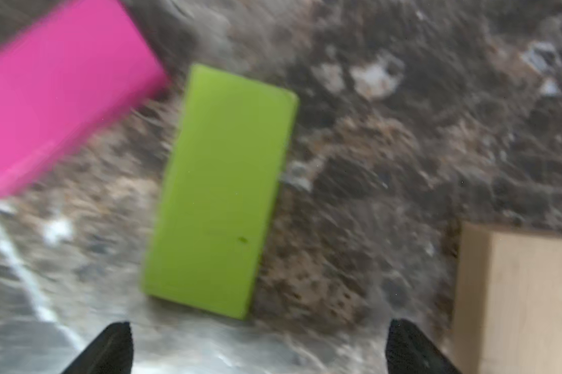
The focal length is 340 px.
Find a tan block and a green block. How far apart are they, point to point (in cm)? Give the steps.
Tan block: pixel (521, 283), depth ≈ 9.8 cm
Green block: pixel (223, 169), depth ≈ 9.4 cm
Gap across the image ≈ 9.0 cm
Depth gap = 9.8 - 9.4 = 0.4 cm
Straight-line distance = √(gap across the image² + depth gap²) = √(9.0² + 0.4²) = 9.0 cm
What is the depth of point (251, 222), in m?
0.094
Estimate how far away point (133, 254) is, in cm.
10.8
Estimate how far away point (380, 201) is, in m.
0.111
